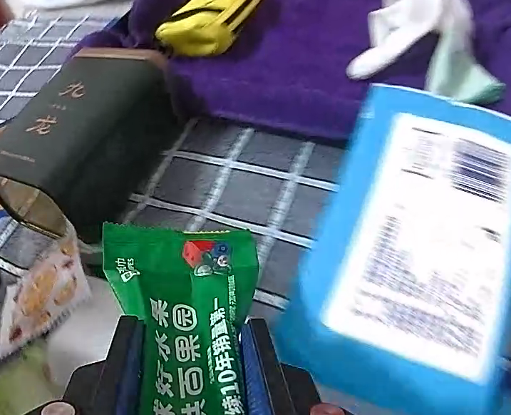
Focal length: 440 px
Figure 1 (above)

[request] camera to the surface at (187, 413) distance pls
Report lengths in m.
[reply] 0.097 m.
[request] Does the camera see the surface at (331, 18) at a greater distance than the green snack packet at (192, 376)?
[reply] Yes.
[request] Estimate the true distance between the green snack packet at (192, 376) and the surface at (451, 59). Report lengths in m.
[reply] 0.271 m.
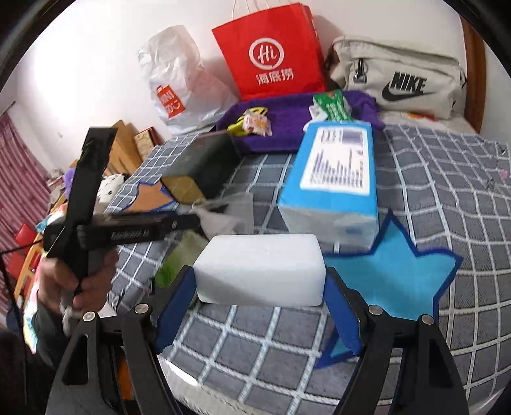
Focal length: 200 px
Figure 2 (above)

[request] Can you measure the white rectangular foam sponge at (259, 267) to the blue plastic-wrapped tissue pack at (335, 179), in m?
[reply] 0.111 m.
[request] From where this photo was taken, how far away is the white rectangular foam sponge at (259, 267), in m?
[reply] 0.108 m.
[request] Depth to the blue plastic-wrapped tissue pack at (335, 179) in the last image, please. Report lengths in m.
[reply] 0.169 m.
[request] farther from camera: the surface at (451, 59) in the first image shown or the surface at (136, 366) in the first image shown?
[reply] The surface at (451, 59) in the first image shown.
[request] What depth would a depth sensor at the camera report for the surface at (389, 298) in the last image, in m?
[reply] 0.129 m.
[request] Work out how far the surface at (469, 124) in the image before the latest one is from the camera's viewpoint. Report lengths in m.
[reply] 0.195 m.
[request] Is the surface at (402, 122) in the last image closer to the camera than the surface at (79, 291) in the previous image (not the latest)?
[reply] No.
